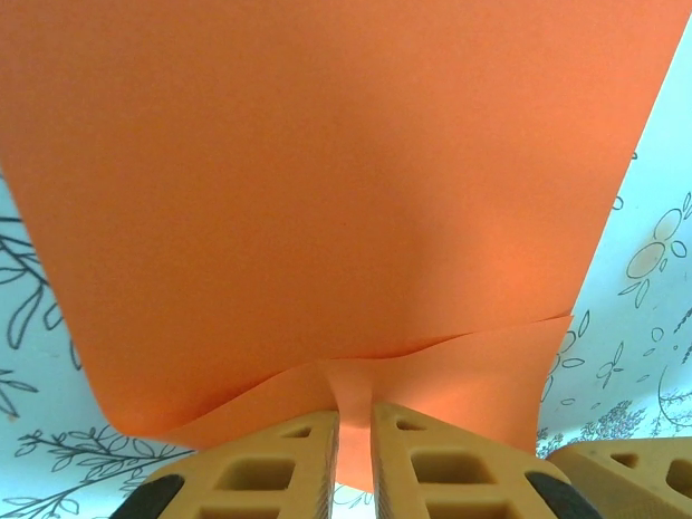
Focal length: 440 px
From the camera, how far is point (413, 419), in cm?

8.2

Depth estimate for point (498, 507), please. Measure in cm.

5.8

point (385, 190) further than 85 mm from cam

No.

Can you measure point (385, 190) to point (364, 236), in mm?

8

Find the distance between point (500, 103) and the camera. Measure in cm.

6.8

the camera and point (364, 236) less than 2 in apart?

No.

